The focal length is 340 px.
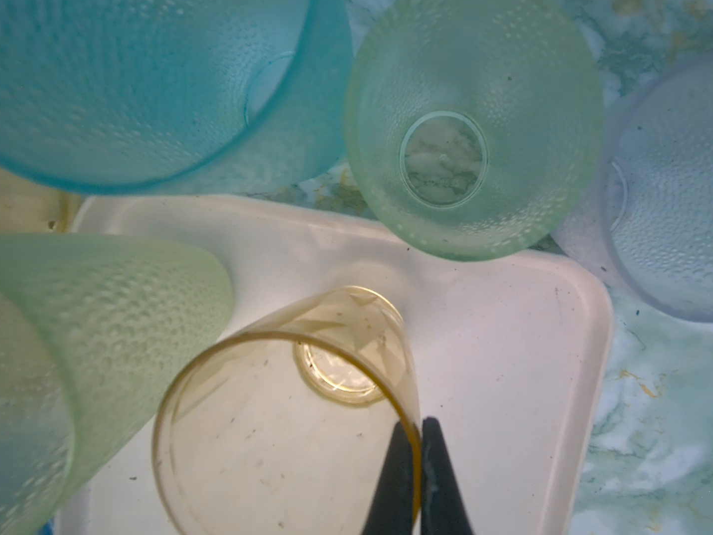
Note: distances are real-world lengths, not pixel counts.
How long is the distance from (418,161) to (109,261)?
0.418ft

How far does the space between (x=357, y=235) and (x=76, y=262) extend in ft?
0.344

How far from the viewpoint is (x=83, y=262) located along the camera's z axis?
4.20 inches

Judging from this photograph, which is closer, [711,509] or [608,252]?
[608,252]

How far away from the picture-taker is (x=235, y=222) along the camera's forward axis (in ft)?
0.596

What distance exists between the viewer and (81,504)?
220 millimetres

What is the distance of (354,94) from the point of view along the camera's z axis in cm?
9.1

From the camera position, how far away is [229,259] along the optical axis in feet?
0.609

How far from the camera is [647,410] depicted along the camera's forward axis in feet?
0.557

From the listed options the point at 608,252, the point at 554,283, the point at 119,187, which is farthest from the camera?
the point at 554,283

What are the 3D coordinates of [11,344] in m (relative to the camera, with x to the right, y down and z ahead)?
(-0.076, 0.016, 0.090)

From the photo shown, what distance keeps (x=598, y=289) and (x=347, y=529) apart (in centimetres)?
14.6

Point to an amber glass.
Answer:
(278,423)

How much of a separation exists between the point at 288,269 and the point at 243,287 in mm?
25

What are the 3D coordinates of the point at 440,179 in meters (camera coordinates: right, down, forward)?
(0.044, -0.043, 0.166)

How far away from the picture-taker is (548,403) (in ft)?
0.570

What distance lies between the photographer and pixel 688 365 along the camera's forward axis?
163 millimetres

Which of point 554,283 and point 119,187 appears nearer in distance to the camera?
point 119,187
